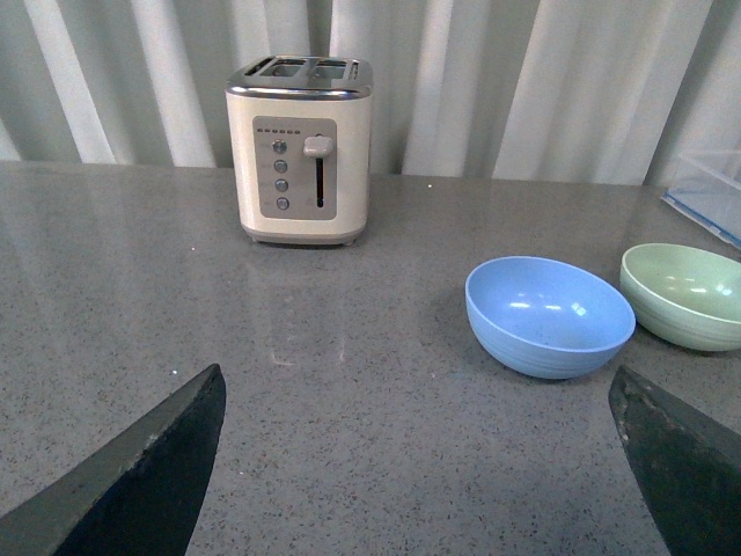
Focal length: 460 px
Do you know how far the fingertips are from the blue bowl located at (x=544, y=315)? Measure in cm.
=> Approx. 35.9 centimeters.
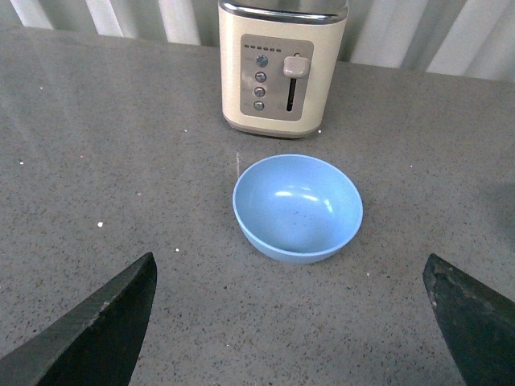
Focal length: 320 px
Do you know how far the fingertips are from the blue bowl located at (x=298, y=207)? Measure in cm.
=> Approx. 28.8 centimeters.
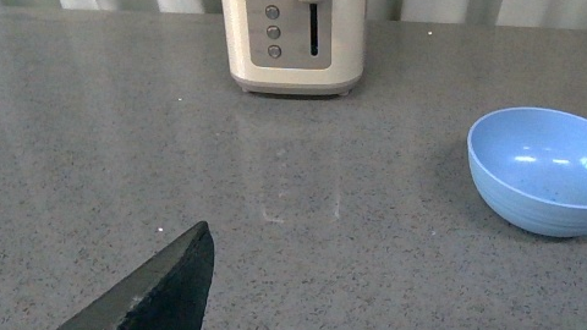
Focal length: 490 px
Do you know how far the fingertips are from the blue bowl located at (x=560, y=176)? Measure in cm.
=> Approx. 35.7 centimeters.
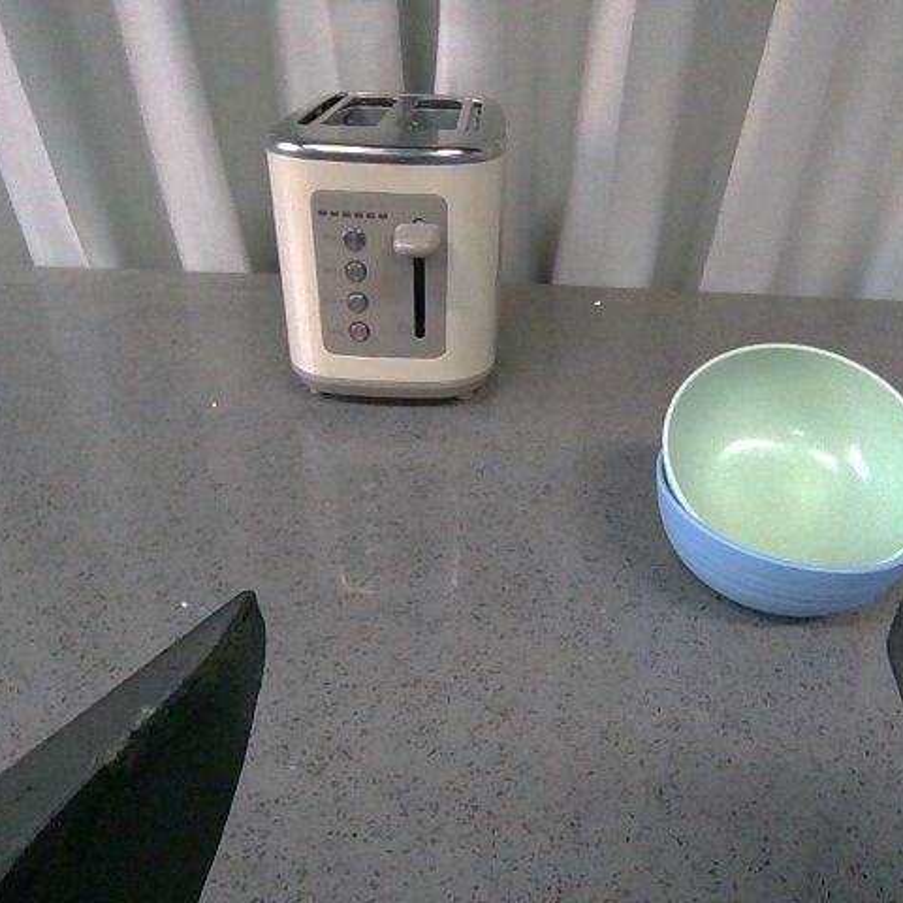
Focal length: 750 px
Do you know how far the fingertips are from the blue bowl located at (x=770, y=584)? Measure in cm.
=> Approx. 26.4 centimeters.
